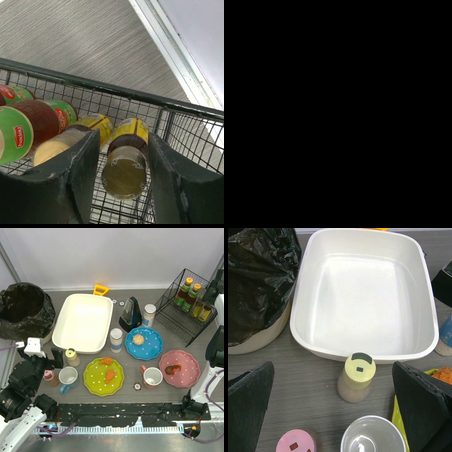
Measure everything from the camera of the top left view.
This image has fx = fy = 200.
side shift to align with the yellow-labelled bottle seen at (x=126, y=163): right: 0.1 inches
